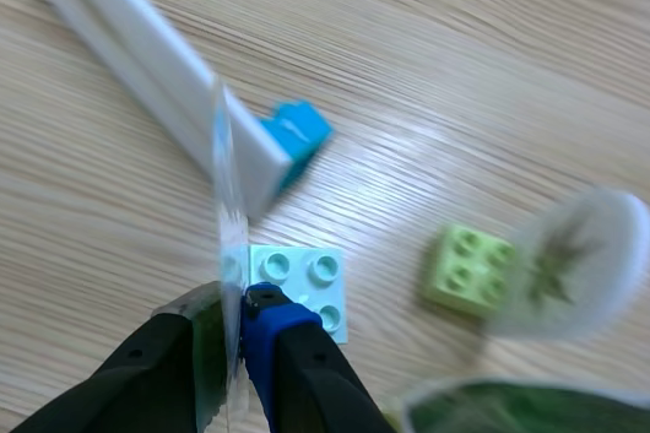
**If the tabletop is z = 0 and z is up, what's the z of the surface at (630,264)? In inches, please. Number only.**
3.5

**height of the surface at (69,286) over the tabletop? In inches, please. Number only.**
0.0

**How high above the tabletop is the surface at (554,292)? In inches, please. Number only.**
2.1

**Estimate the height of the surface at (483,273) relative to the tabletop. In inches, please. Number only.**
0.9

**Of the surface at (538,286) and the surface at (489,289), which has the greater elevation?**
surface at (538,286)

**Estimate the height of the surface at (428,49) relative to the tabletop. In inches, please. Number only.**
0.0

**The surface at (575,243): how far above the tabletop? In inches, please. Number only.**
2.4

